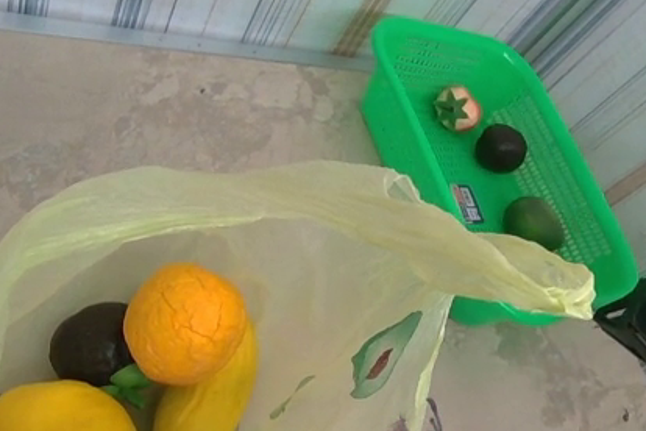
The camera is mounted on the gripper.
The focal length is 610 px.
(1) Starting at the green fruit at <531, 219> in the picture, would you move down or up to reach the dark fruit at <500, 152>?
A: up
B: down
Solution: A
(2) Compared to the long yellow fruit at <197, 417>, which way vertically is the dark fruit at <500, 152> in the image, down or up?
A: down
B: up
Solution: B
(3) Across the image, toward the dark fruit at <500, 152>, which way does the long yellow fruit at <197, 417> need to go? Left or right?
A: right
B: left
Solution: A
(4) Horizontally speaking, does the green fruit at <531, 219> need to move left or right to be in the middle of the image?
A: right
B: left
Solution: B
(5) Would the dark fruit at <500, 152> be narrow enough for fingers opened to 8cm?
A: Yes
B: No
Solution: A
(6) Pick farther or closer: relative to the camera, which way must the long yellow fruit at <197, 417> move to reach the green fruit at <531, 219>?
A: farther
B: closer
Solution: A
